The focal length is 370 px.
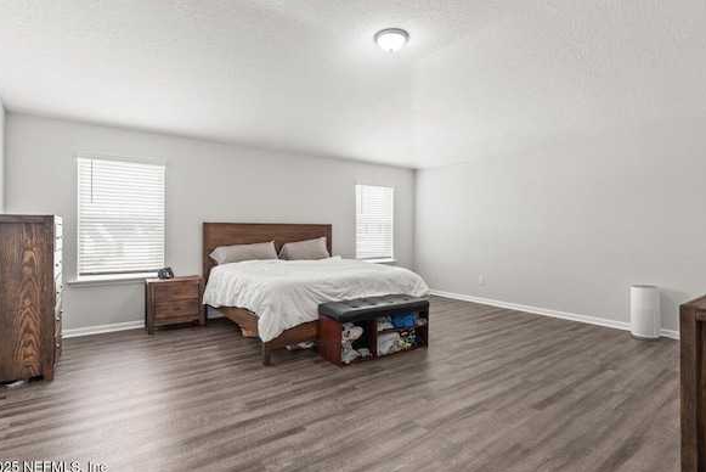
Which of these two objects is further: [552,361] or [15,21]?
[552,361]

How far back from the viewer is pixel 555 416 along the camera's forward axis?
2.29 metres

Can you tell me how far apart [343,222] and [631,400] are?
14.9ft

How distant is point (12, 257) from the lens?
2.78m

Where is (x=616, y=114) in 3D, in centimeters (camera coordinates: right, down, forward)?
(284, -130, 387)

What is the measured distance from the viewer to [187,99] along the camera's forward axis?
3596 mm

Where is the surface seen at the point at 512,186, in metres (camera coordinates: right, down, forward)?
(2.41, -0.75, 5.50)

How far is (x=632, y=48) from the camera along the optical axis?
2.68 meters

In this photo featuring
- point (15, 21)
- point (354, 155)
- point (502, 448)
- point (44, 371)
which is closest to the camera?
point (502, 448)

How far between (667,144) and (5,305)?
6318 mm

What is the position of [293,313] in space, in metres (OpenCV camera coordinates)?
(-0.52, 0.68, 3.29)

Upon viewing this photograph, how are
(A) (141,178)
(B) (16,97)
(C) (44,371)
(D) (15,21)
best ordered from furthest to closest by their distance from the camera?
(A) (141,178), (B) (16,97), (C) (44,371), (D) (15,21)

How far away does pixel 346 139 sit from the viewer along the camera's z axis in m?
5.01

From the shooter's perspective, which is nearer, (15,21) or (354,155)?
(15,21)

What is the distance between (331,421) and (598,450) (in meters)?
1.47

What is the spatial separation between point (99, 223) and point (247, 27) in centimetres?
318

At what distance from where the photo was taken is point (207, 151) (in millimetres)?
4999

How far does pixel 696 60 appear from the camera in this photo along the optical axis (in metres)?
2.80

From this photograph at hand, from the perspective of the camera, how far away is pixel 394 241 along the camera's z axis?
275 inches

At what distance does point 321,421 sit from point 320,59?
2.61m

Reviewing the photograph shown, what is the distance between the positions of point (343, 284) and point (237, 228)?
220 cm

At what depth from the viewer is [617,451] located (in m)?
1.94

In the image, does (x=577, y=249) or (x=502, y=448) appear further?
(x=577, y=249)
